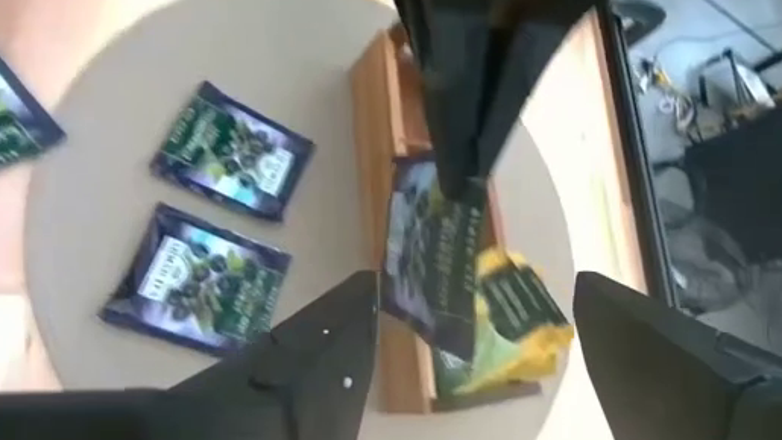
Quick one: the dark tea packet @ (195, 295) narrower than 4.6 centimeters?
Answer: nope
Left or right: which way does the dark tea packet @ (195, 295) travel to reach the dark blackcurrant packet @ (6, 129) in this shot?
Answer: left
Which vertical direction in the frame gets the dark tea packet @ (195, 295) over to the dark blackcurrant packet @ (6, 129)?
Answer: up
